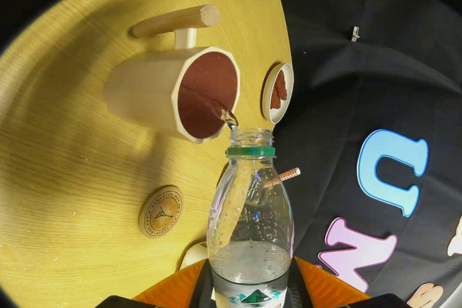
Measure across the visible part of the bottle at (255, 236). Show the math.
Real span ~ 5.4 cm
Endpoints: (207, 234), (293, 238)
Span in pixels = sqrt((293 - 207)**2 + (238 - 234)**2) = 86 px
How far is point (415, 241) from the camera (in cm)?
55.0
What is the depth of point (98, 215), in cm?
16.6
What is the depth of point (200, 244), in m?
0.388
